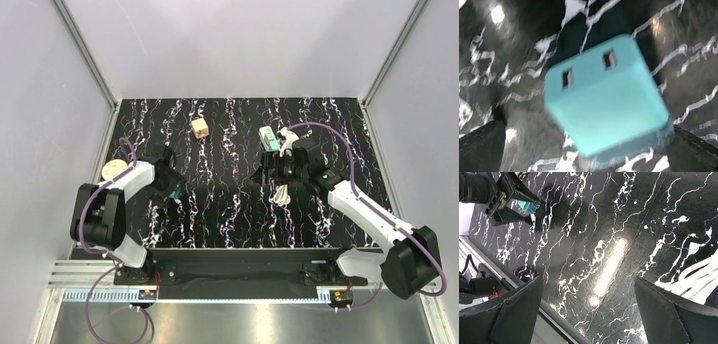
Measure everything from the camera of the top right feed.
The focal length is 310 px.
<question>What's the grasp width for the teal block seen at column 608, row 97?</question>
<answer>4.0 centimeters</answer>
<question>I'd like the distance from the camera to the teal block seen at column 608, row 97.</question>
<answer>11.3 centimeters</answer>
